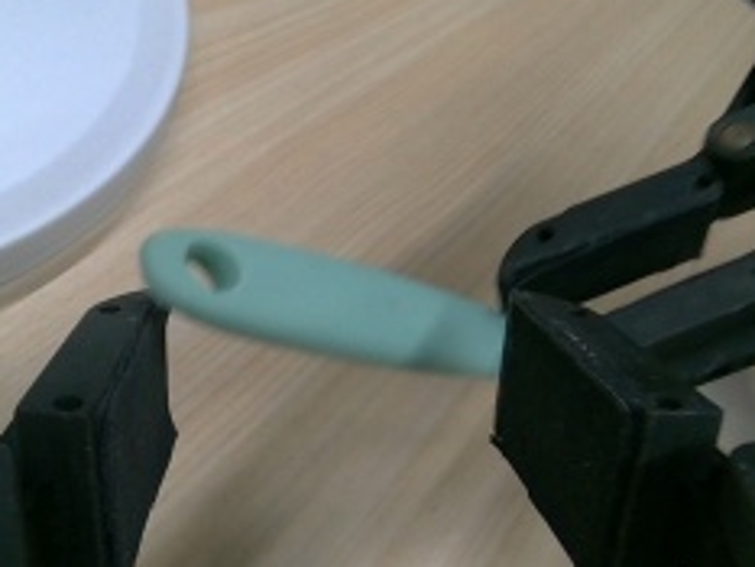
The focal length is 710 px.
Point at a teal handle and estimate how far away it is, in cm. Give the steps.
Pixel: (312, 302)
Endpoints: (310, 347), (333, 256)
Size in the image = √((333 - 310)² + (347 - 256)²) = 94 px
Real size ≈ 1.3 cm
Depth = focal length · real size / size in the image = 710 · 1.3 / 94 = 9.8 cm
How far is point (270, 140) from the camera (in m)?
0.20
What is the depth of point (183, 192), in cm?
17.7
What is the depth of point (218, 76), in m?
0.20
